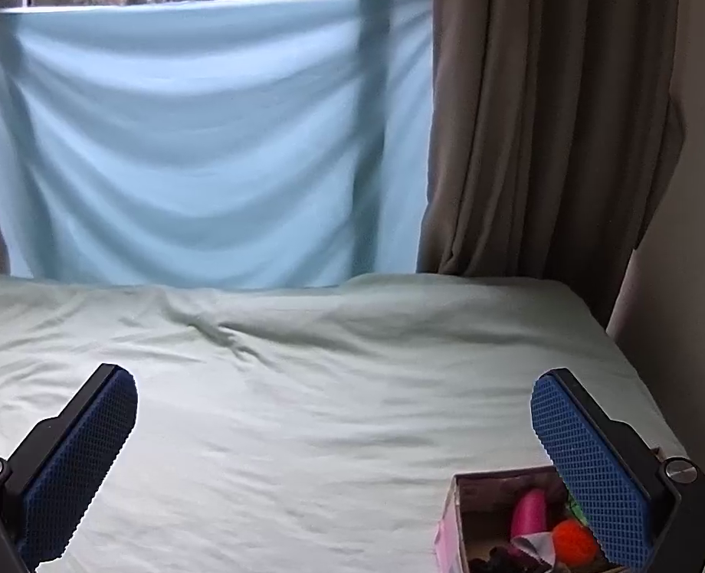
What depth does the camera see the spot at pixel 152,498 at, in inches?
That's 23.1 inches.

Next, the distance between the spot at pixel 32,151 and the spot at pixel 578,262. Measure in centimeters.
My estimate is 146.9 centimeters.

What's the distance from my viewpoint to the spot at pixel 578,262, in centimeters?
111.7 centimeters, roughly.

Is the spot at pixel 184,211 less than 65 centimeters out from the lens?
No

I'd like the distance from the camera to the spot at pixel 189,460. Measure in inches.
It's about 25.7 inches away.

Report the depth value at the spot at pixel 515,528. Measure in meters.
Depth: 0.521 meters.

